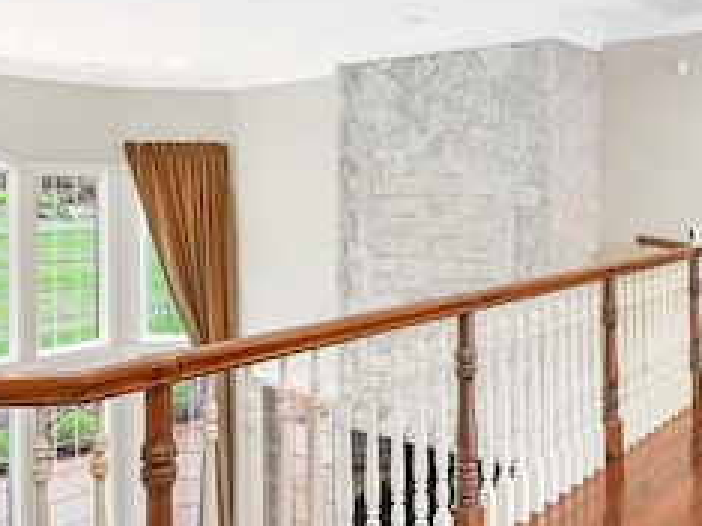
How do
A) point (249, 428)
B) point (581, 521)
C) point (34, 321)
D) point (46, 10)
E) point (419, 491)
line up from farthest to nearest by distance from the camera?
point (34, 321)
point (46, 10)
point (581, 521)
point (419, 491)
point (249, 428)

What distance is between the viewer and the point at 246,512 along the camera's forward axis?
2.06 metres

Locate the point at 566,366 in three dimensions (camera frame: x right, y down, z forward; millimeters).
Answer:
(867, 401, 3373)

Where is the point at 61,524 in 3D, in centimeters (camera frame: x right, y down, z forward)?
(-219, 196, 672)

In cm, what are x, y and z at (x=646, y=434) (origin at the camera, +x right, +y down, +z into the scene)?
(142, 80, 403)

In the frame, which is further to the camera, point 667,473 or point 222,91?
point 222,91

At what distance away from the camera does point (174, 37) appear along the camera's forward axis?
5.75 metres

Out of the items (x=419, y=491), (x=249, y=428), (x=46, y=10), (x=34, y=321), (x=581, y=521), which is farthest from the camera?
(x=34, y=321)

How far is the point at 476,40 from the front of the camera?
536cm

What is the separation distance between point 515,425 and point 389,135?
3240mm

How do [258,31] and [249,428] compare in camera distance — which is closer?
[249,428]

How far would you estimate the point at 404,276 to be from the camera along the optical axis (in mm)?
6008

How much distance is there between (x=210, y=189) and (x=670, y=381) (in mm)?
4447

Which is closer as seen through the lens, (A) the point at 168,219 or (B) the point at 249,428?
(B) the point at 249,428

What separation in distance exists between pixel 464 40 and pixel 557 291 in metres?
2.77

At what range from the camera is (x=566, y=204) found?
5.18 metres

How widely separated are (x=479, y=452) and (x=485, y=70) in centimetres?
315

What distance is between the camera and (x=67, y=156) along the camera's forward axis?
23.3ft

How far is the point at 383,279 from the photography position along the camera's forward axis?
242 inches

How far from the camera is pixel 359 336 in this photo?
2.19 meters

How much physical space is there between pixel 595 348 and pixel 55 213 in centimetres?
500

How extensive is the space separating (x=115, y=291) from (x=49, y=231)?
768 millimetres

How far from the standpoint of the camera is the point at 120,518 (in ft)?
22.7
